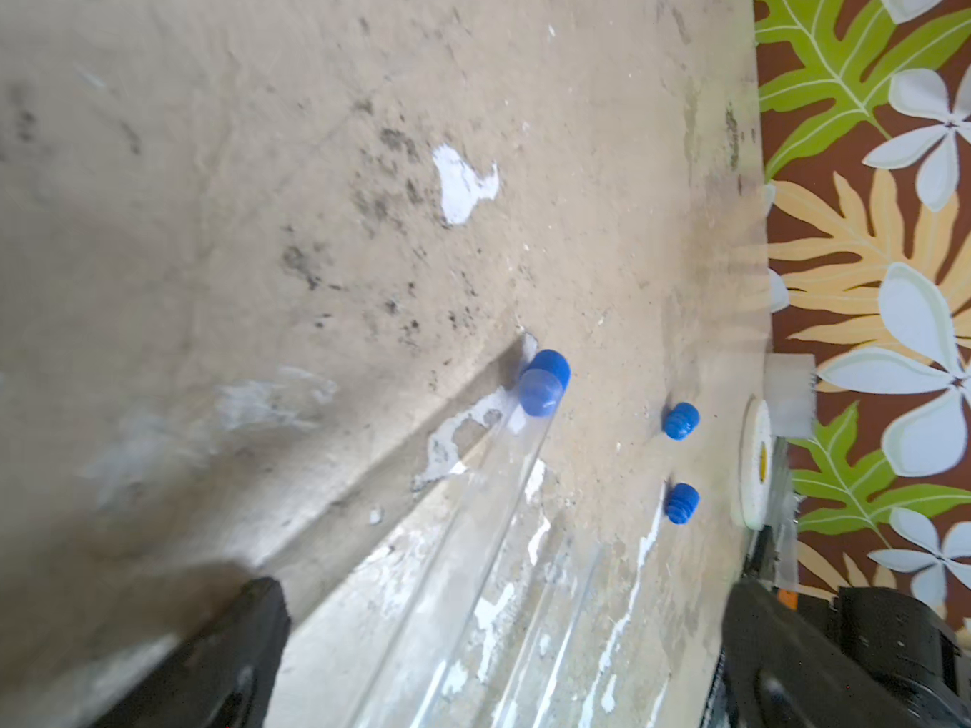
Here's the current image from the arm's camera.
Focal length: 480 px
> How far laterally do the gripper fingers have to travel to be aligned with the blue stopper seen at (681, 502)? Report lengths in cm. Reply in plain English.
Roughly 10.5 cm to the right for the blue stopper seen at (681, 502).
> Tool tip moves 10 cm along its heading. Still short of the blue stopper seen at (681, 502) afterwards? Answer yes or no.
yes
